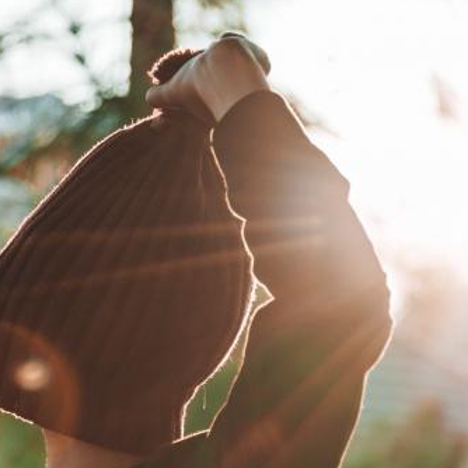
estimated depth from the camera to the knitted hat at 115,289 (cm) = 135.6
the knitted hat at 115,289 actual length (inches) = 12.6
